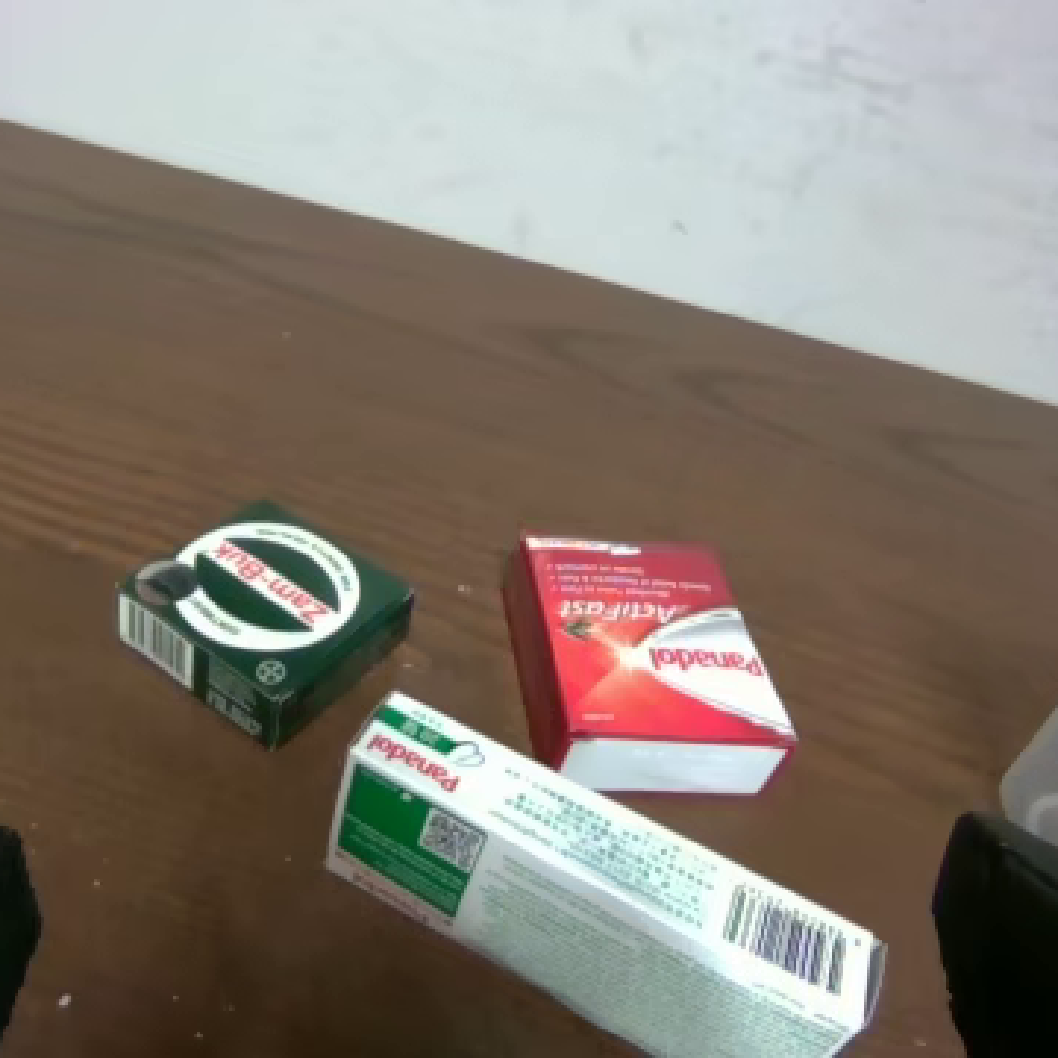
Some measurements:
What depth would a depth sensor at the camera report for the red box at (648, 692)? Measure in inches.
11.1 in.
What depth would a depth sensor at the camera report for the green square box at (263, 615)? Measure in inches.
11.0 in.
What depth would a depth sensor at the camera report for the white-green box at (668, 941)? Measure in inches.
7.9 in.
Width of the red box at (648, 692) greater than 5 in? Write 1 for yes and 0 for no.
0
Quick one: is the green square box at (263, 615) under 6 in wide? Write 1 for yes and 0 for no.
1
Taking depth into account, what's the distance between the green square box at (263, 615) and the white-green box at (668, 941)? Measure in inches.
5.6 in.
